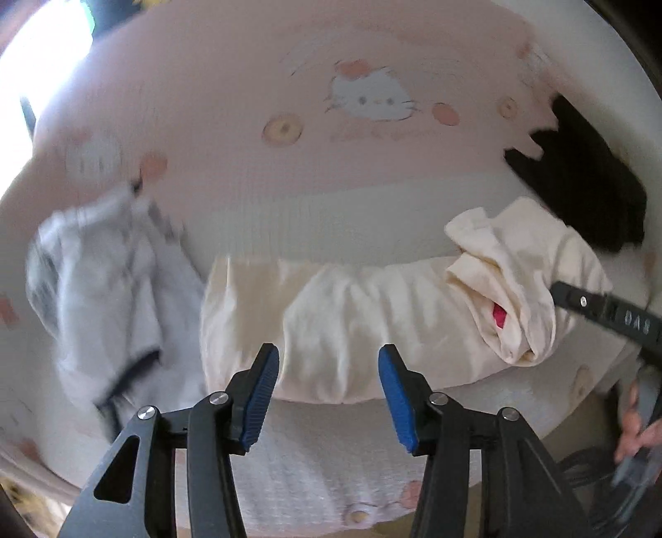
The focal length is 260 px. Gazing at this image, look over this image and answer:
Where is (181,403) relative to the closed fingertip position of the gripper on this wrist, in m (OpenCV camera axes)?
(-0.135, 0.082, 0.053)

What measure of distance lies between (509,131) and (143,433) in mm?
701

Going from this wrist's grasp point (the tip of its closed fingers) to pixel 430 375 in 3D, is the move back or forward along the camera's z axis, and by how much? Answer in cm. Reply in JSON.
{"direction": "forward", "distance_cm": 6.4}

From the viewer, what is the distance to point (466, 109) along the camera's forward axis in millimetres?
408

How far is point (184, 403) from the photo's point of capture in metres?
0.18

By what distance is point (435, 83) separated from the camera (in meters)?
0.39

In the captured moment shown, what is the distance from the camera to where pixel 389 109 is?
39.1 cm

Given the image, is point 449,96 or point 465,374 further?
point 449,96

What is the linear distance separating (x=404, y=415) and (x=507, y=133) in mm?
627

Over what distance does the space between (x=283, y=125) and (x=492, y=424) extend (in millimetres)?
446

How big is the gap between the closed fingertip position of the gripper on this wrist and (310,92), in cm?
42.6

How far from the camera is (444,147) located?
393 millimetres

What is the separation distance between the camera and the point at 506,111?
39.9 cm

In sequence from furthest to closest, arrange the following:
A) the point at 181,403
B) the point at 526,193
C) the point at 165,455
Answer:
the point at 526,193
the point at 181,403
the point at 165,455

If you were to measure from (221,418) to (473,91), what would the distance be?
678 millimetres

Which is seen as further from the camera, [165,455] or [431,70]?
[431,70]

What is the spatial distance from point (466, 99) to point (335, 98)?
305 mm

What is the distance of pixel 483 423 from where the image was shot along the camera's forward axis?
0.207 ft

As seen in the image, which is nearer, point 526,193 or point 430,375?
point 430,375

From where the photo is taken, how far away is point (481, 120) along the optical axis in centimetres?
41.1

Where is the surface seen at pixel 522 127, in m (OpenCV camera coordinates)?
(0.463, -0.356, 0.393)

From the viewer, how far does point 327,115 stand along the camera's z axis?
375mm

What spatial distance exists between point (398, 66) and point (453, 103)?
14.3 centimetres

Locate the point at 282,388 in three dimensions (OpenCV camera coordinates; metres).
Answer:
(-0.033, 0.081, 0.171)

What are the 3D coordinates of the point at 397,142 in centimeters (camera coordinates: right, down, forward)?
(12.0, -23.4, 38.8)

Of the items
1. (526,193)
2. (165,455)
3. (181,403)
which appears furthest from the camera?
(526,193)

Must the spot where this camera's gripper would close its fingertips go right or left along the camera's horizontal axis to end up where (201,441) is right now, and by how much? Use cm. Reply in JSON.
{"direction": "left", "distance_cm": 3.5}
